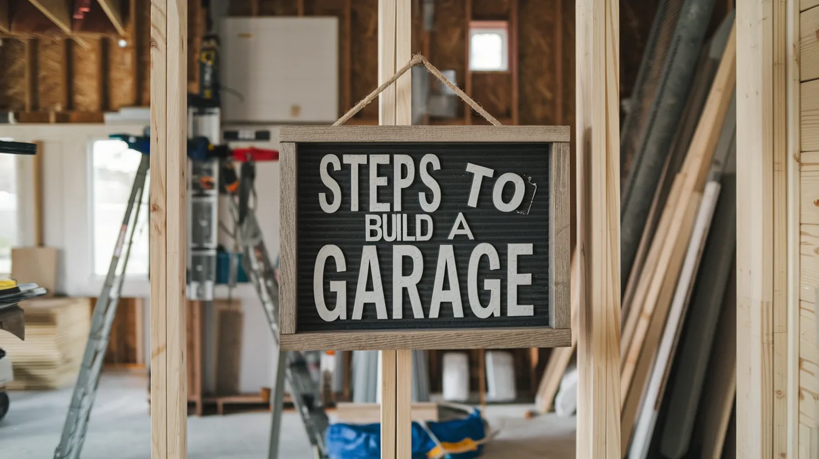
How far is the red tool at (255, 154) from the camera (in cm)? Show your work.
Opposite edges: (232, 154), (278, 153)
True span parallel to the image plane ~ 24.1 cm
Span in pixels = sqrt((278 - 232)**2 + (154 - 153)**2) = 46 px
Focal length ~ 570 px
Depth = focal length * true span / span in pixels = 570 * 24.1 / 46 = 298.6 cm
